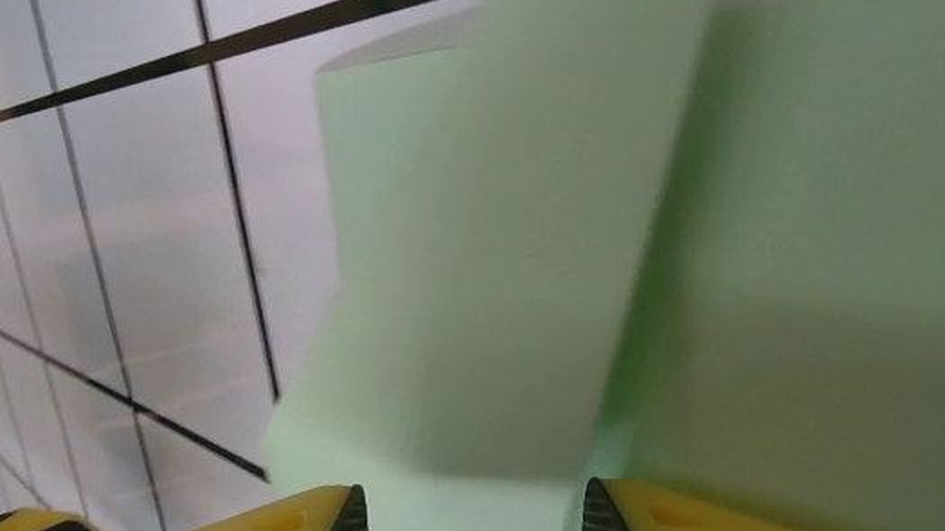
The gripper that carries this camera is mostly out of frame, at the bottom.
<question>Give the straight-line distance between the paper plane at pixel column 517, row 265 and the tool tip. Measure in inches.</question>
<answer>1.4 inches</answer>
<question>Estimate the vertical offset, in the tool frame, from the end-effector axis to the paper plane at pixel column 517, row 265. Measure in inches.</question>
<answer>up by 1.3 inches</answer>
